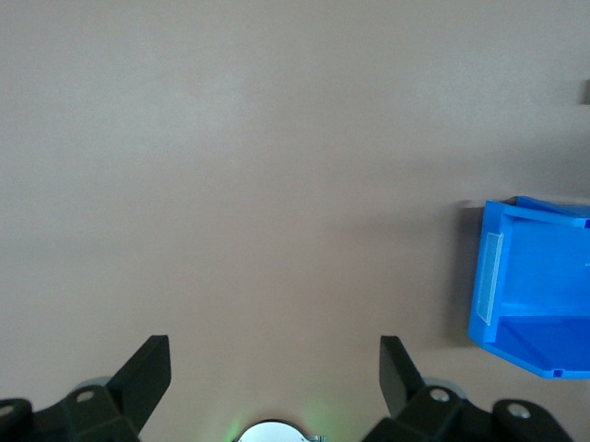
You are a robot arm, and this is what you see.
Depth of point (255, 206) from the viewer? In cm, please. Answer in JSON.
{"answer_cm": 59.9}
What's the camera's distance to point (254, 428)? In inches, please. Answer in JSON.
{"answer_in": 27.9}
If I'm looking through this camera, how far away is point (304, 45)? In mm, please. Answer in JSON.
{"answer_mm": 535}
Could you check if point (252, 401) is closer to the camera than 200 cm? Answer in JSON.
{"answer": true}
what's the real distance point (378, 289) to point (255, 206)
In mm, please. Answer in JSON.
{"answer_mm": 259}
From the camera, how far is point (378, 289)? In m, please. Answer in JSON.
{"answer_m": 0.631}
